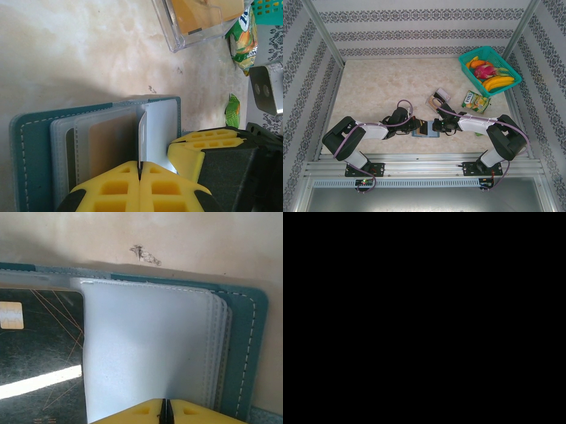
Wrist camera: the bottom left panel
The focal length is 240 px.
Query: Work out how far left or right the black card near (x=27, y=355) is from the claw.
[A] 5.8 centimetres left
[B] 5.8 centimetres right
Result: A
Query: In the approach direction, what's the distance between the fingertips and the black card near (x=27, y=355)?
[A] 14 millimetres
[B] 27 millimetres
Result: A
